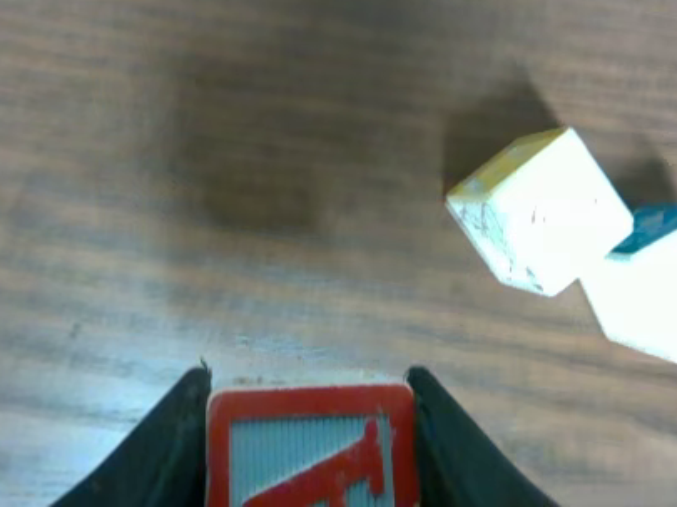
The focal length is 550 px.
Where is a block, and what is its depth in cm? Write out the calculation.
Position in the image: (542, 215)
Edges: (481, 257), (600, 170)
Size in the image = √((600 − 481)² + (257 − 170)²) = 147 px
Actual size ≈ 4.0 cm
Depth = focal length × actual size / size in the image = 550 × 4.0 / 147 = 15.0 cm
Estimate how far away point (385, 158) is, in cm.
16.2
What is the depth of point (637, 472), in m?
0.172
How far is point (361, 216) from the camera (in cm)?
16.2
